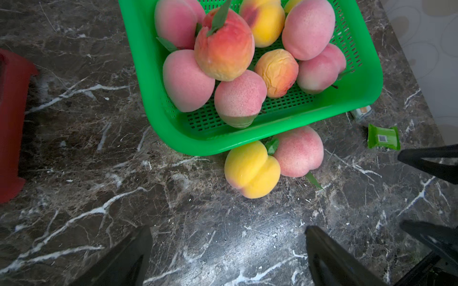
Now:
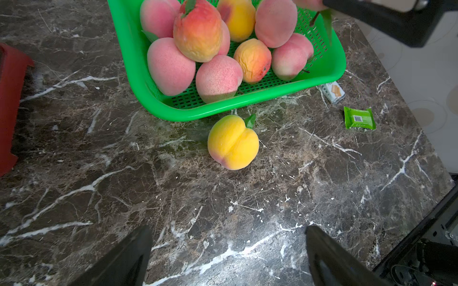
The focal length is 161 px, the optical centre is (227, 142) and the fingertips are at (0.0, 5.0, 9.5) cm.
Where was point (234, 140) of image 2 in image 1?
[255, 173]
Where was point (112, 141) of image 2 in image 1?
[123, 159]
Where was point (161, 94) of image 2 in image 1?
[175, 111]
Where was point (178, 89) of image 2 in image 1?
[195, 107]
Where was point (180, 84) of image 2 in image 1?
[198, 103]
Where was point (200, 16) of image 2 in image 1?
[229, 36]
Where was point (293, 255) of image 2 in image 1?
[304, 282]
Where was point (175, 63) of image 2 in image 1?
[194, 82]
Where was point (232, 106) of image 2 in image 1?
[256, 139]
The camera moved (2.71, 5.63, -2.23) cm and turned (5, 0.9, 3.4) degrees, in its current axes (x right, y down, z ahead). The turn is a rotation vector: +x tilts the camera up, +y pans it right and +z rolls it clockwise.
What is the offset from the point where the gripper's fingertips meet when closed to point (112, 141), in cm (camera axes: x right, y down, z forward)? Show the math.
Match in image 1: (123, 159)
Lens distortion: small
Without the rotation = (123, 159) rotated by (-5, -0.9, -3.4) degrees = (119, 180)
Shift in y = 180 - 141 = 39 px
Pixels from centre = 180 - 142 = 38 px
Depth = (focal length · move down - pixels from centre · move ahead) / shift = (161 · 5.63 - 38 · (-2.23)) / 39 = (906.43 - (-84.74)) / 39 = 991.17 / 39 = 25.4 cm
Right of the camera = (x - centre x) · depth / focal length = (112 - 227) · 25.4 / 161 = -18.1 cm
Down from the camera = (y - centre y) · depth / focal length = (141 - 142) · 25.4 / 161 = -0.2 cm
Offset = (right, down, depth) - fingertips = (-18.1, -0.2, 25.4) - (0.0, 5.0, 9.5) = (-18.1, -5.2, 15.9) cm
If I closed now, would that point be between the fingertips? no
